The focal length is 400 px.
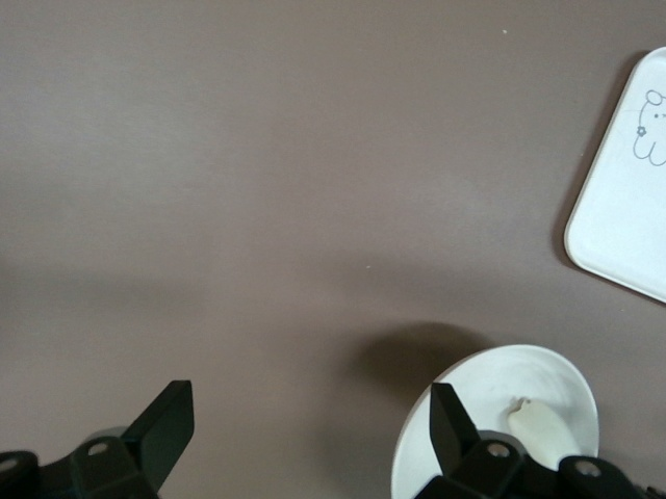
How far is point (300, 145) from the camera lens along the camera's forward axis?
346 mm

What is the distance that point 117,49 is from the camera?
12.47 inches

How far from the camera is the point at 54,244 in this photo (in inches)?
12.84

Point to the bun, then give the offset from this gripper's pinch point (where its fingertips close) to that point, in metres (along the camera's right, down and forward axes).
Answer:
(540, 427), offset (0.205, 0.104, 0.217)

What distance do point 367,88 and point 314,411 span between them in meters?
0.29

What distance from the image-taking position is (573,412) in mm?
388

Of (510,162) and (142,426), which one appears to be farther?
(510,162)

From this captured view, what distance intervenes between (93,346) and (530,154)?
0.43 m

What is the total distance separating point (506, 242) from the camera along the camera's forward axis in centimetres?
38.5

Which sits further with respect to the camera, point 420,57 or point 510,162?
point 510,162

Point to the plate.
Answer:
(563, 379)

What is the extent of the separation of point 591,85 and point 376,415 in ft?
1.23

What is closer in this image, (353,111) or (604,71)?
(353,111)

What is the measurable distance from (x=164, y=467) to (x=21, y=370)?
11.58 inches

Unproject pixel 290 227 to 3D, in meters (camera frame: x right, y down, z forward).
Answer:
(-0.040, -0.023, 0.353)

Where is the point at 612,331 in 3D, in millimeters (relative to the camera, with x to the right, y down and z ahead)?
(286, 80, 414)

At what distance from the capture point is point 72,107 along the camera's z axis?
12.47 inches

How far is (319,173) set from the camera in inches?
13.85

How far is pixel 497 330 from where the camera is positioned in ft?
1.29
